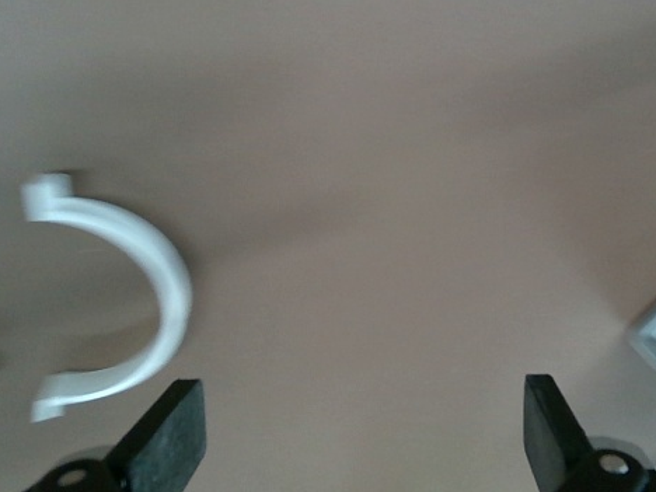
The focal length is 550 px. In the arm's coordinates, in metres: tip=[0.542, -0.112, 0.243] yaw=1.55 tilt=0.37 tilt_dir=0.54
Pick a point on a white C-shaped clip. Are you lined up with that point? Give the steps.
White C-shaped clip: pixel (49, 202)
Where the gripper would land: (314, 138)
Gap right in the picture: about -0.180 m
Gap up in the picture: about -0.026 m
Picture right, in the arm's axes = (cos(yaw), sin(yaw)) = (cos(1.55), sin(1.55)) = (0.021, 1.000)
Picture up, in the arm's axes = (-sin(yaw), cos(yaw)) = (-1.000, 0.021)
Move = gap right * picture right + gap up * picture up = -0.180 * (0.021, 1.000) + (-0.026) * (-1.000, 0.021) = (0.022, -0.181) m
Target = tip + move = (0.542, -0.112) + (0.022, -0.181) = (0.564, -0.293) m
Distance to move = sqrt(0.022^2 + (-0.181)^2) = 0.182 m
Lined up (within 0.02 m)? 0.182 >= 0.02, so no
